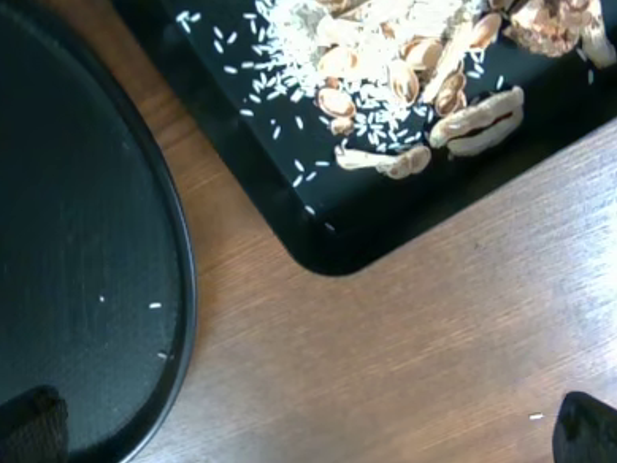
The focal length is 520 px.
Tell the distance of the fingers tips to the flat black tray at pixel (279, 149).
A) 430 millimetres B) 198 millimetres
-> B)
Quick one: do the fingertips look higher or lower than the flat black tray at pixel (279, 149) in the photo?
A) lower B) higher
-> A)
